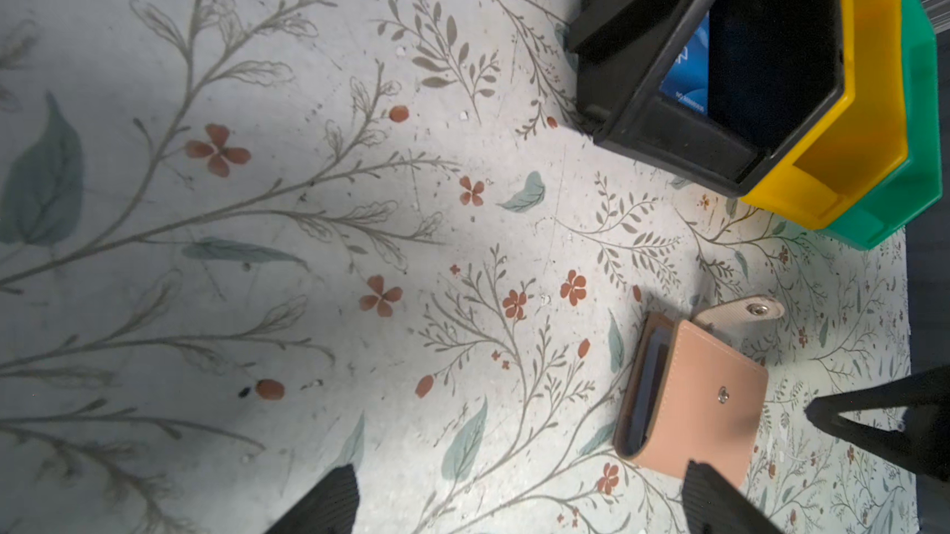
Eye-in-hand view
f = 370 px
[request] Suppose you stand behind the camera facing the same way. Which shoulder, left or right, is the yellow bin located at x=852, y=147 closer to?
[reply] right
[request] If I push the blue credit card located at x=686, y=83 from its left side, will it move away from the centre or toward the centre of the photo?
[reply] away from the centre
